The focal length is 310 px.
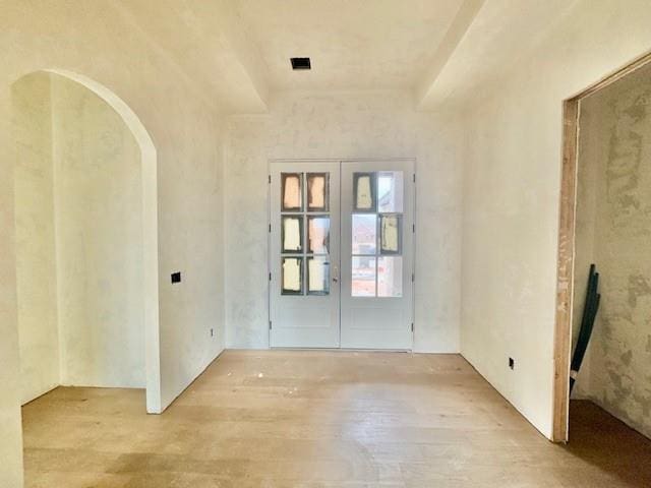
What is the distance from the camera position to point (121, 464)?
1.99 m

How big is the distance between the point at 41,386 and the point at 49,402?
0.23 metres

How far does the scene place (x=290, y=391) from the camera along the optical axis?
2.91 meters

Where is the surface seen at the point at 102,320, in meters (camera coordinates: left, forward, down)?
(2.11, 2.96, 0.72)

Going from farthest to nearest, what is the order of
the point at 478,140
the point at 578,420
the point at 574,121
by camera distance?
the point at 478,140, the point at 578,420, the point at 574,121

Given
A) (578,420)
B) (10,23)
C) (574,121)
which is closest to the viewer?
(10,23)

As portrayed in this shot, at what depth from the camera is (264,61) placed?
10.4ft

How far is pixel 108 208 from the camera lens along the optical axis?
9.51 ft

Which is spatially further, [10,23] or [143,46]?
[143,46]

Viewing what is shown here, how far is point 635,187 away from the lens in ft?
7.94

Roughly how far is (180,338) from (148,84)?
6.94 feet

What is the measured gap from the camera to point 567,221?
6.95 ft

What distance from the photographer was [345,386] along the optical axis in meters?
3.02

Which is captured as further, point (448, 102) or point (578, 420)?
point (448, 102)

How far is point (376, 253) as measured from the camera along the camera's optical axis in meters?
3.87

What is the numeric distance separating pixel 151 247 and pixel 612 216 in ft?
12.4

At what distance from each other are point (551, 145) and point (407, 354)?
8.81 feet

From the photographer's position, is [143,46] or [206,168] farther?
[206,168]

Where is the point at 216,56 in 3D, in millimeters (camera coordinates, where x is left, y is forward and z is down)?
(882, 2531, -1514)

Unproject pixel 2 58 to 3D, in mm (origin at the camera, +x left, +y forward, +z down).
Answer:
(1374, 1335, -790)

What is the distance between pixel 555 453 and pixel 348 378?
1.70 metres

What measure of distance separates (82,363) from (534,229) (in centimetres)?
414

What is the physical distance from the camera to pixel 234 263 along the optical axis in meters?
4.00
